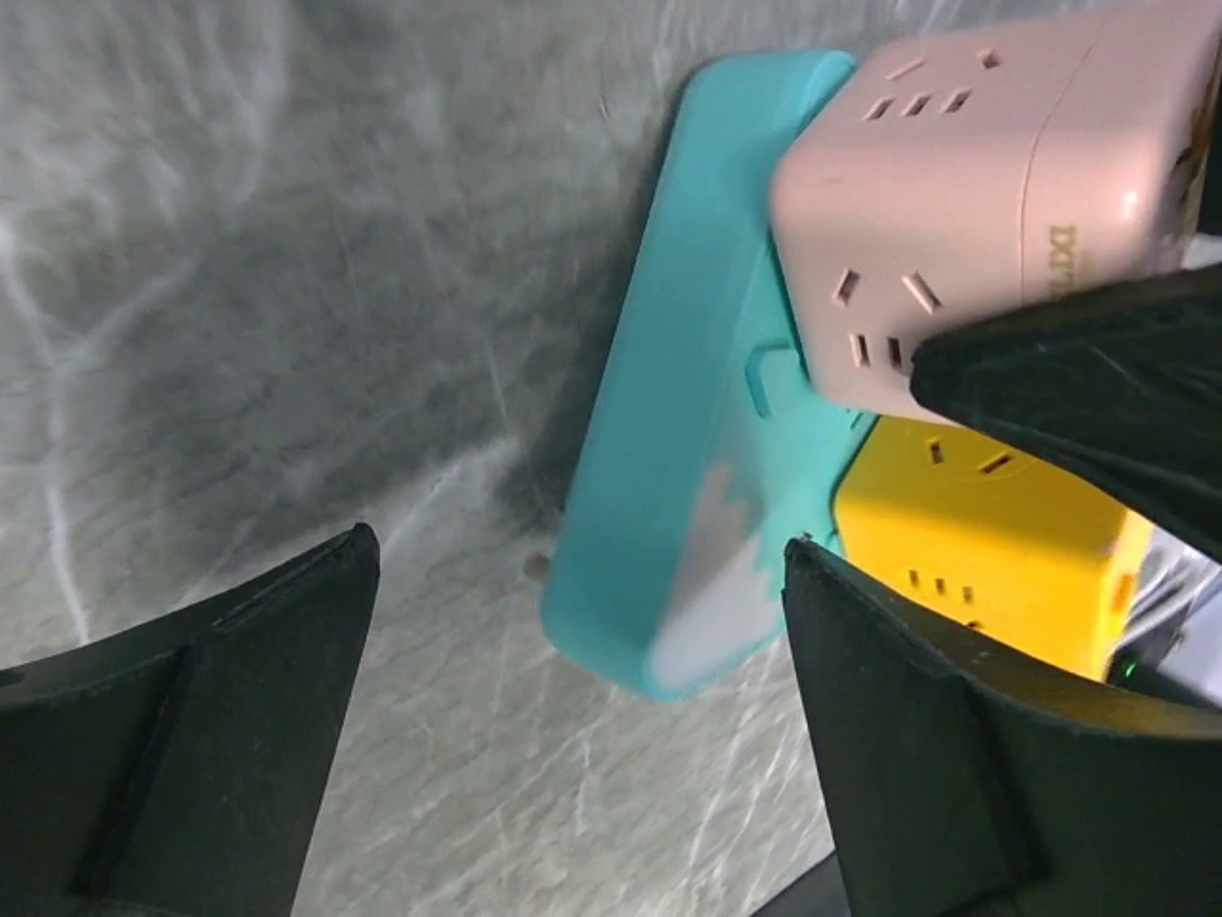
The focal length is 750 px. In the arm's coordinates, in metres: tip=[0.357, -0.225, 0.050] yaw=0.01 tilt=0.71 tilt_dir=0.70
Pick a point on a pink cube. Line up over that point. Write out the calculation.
Pink cube: pixel (993, 191)
Spot straight below the gripper: (575, 548)
Gap right in the picture ≈ 0.043 m
Gap up in the picture ≈ 0.070 m
Picture right, in the arm's axes = (cos(yaw), sin(yaw)) = (cos(0.01), sin(0.01)) = (1.000, 0.010)
Picture up, in the arm's axes = (-sin(yaw), cos(yaw)) = (-0.010, 1.000)
Move = gap right * picture right + gap up * picture up = 0.043 * (1.000, 0.010) + 0.070 * (-0.010, 1.000) = (0.042, 0.070) m
Target = tip + move = (0.357, -0.225) + (0.042, 0.070) = (0.399, -0.155) m
Length of the move = sqrt(0.042^2 + 0.070^2) = 0.082 m
Lined up before the move (within 0.02 m)? 0.082 >= 0.02, so no
